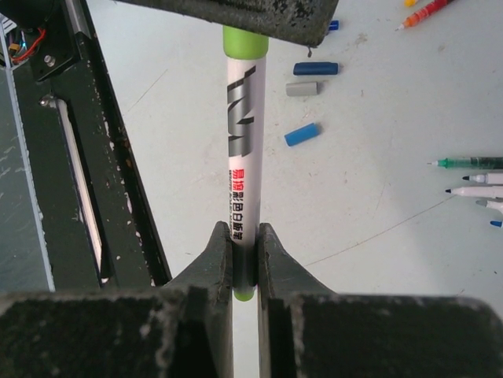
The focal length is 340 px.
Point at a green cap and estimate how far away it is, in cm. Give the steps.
Location: (245, 40)
Edges: (222, 40), (267, 51)
Apparent size = √((267 - 222)² + (51 - 40)²) = 46 px
True size ≈ 1.1 cm
Depth = focal length · true size / apparent size = 340 · 1.1 / 46 = 8.1 cm
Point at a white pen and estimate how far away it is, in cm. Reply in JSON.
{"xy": [245, 142], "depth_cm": 9.3}
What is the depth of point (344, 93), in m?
0.320
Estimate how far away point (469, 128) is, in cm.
28.2
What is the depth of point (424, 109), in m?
0.296
